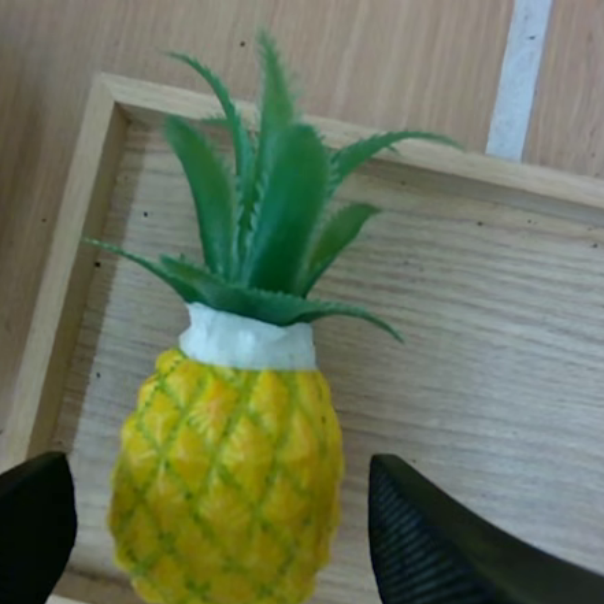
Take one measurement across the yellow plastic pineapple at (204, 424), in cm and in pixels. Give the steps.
Physical size: about 10.4 cm
Edge pixels: (146, 600), (304, 123)
Size in the image = sqrt((304 - 146)^2 + (600 - 123)^2) = 502 px
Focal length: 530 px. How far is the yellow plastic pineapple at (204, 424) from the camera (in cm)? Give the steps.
Distance = focal length * physical size / size in the image = 530 * 10.4 / 502 = 11.0 cm
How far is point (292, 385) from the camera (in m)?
0.117
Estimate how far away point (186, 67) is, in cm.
18.0
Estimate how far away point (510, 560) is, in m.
0.069
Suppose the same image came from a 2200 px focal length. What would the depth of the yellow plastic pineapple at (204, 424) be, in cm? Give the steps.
Distance = focal length * physical size / size in the image = 2200 * 10.4 / 502 = 45.6 cm
